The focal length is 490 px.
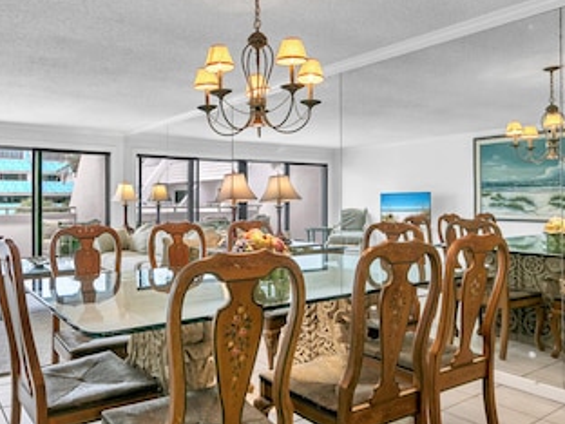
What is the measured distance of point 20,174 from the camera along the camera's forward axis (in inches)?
277

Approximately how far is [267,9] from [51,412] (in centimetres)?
248

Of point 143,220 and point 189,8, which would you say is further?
point 143,220

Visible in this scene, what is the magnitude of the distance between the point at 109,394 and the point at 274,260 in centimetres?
92

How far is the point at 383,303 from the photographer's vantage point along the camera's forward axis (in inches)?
70.8

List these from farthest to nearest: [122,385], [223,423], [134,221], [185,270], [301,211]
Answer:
[134,221] > [301,211] > [122,385] > [223,423] > [185,270]

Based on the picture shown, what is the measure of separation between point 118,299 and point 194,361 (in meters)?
0.42

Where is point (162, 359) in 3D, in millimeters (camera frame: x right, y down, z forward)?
(-510, 606, 2009)

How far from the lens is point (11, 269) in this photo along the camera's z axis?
159 centimetres

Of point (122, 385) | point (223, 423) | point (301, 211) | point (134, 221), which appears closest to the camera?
point (223, 423)

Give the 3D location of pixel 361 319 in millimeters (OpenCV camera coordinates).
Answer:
(240, 351, 1712)

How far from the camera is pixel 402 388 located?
2.02 metres

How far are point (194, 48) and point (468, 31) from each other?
1923mm

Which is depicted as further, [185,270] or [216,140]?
[216,140]

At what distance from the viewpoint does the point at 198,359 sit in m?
2.12

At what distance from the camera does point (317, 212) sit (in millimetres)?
5897

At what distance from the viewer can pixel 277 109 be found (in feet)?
19.7

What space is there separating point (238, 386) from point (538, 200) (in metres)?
2.97

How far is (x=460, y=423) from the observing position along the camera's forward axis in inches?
108

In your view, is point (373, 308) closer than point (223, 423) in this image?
No

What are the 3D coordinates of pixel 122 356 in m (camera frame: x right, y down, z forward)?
(-0.83, 0.73, 2.45)

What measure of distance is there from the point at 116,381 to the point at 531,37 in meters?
3.22

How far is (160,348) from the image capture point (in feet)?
6.73
